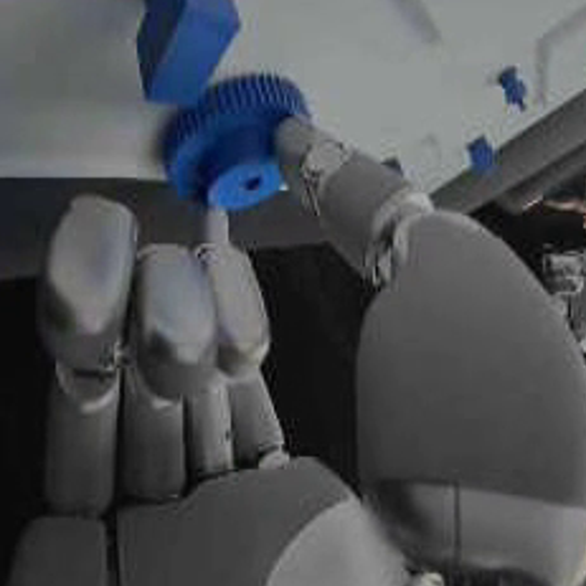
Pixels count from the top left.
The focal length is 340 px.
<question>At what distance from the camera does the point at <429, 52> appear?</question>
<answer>Approximately 0.130 m.</answer>
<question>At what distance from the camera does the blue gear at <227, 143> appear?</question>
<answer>Approximately 0.112 m.</answer>
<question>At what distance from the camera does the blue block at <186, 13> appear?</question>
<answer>Approximately 0.049 m.</answer>
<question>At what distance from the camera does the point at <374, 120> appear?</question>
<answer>Approximately 0.169 m.</answer>
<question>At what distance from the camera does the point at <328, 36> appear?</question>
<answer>Approximately 0.103 m.</answer>
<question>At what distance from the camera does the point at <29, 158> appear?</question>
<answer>Approximately 0.093 m.</answer>
